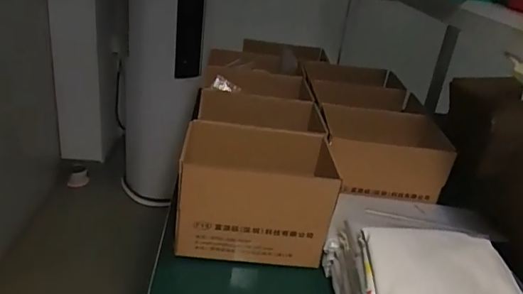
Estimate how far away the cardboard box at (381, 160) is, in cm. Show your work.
Edge pixels: (329, 144), (456, 157)
Actual size ~ 28.6 cm
Size in pixels = sqrt((456 - 329)**2 + (157 - 144)**2) = 128 px
Focal length ~ 450 px
Depth = focal length * actual size / size in pixels = 450 * 28.6 / 128 = 100.5 cm
